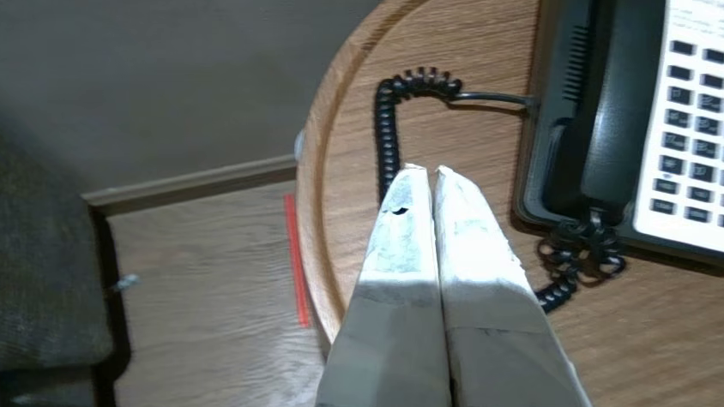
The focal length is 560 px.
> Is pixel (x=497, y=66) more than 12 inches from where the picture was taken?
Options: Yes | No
Yes
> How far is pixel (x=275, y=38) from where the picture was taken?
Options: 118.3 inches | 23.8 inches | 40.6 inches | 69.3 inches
23.8 inches
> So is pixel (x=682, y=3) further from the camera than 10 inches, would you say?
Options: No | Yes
Yes
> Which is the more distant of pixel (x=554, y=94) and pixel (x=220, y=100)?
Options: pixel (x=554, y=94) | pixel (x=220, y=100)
pixel (x=220, y=100)
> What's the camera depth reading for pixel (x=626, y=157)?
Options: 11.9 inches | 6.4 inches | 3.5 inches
11.9 inches
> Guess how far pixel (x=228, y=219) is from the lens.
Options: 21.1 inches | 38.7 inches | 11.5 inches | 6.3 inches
38.7 inches
